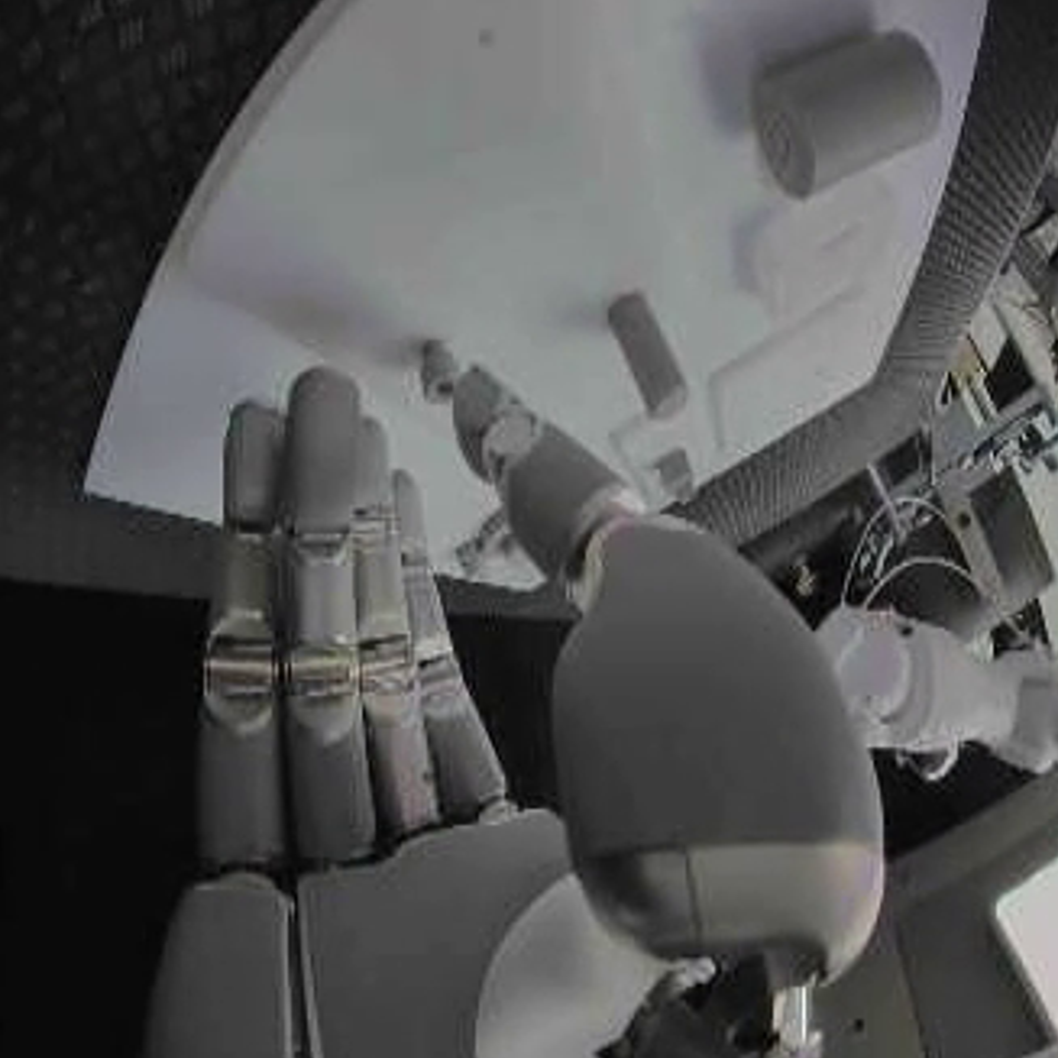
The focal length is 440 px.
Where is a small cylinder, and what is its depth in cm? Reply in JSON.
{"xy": [635, 325], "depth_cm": 14.4}
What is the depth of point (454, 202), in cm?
10.3
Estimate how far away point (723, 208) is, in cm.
13.4
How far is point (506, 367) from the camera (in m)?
0.167
